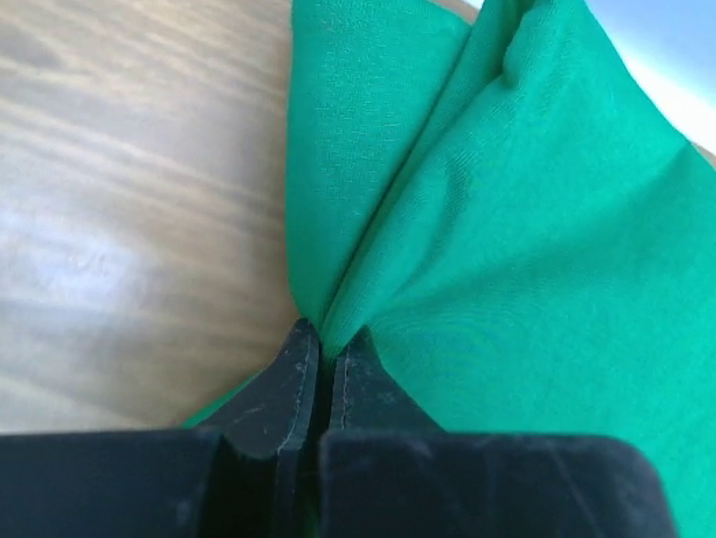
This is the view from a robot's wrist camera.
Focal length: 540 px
How much distance lies between the point at column 227, row 226 and the green t-shirt at pixel column 559, row 279, point to point? No need to be exact.
About 11 cm
How far apart, point to point, are the point at column 712, row 210 and the point at column 147, row 434? No need to be exact.
About 23 cm
For this photo, is the point at column 522, row 23 or the point at column 712, row 210 closer to the camera?
The point at column 522, row 23
Depth reading at the green t-shirt at pixel column 559, row 279? No need to be exact.
About 18 cm
Looking at this photo, is the point at column 407, row 429 farther from the camera than the point at column 41, row 364?
No
Which would the camera see as farther away: the point at column 147, row 434 or the point at column 227, row 226?
The point at column 227, row 226
Given 10 cm, is the point at column 535, row 337 nearer the camera than that?
No
